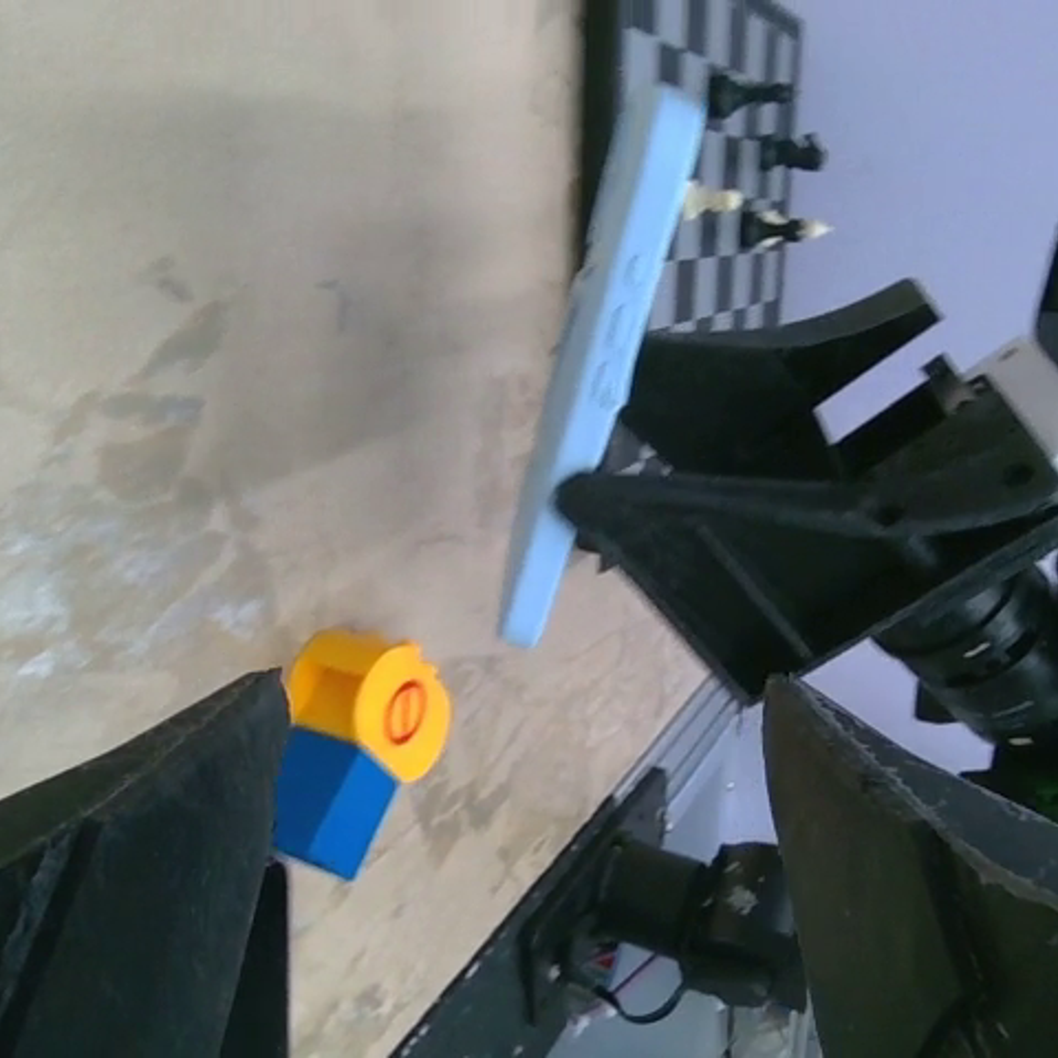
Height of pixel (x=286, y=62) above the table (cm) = 0.0
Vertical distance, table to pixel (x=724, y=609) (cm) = 15.2
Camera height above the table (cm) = 22.1
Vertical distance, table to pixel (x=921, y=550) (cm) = 19.8
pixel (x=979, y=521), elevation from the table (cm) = 21.0
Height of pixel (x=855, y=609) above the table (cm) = 18.4
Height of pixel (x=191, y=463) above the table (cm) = 0.0
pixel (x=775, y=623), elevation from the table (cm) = 16.4
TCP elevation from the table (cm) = 15.4
